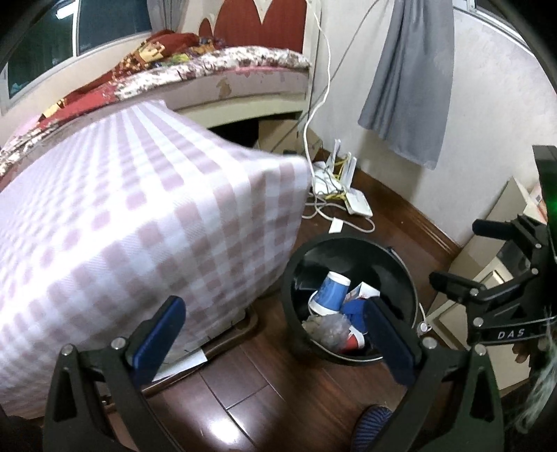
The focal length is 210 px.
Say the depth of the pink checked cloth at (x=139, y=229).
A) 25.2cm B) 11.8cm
B

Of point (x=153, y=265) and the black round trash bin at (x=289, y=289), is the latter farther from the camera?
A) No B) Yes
B

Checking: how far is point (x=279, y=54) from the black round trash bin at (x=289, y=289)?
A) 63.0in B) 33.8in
B

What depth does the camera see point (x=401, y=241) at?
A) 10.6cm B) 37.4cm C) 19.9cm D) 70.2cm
D

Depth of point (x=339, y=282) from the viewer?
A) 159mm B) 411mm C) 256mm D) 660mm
B

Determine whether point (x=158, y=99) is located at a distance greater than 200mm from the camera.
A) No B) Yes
B

